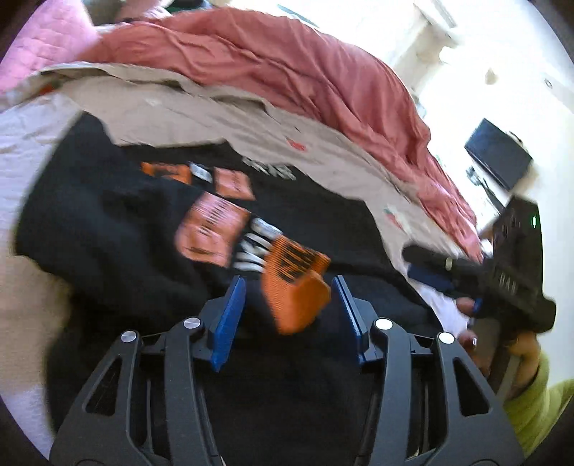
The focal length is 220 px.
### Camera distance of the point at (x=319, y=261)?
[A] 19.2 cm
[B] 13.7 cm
A

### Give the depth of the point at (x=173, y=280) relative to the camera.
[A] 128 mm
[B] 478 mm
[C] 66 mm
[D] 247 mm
A

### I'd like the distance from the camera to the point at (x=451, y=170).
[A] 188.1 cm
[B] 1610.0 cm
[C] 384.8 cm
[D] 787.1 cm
A

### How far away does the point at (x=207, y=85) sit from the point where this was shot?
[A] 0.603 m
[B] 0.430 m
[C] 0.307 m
B

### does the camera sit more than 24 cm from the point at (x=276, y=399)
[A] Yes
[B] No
B

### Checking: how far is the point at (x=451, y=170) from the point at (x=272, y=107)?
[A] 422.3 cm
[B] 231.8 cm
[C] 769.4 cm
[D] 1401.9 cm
B

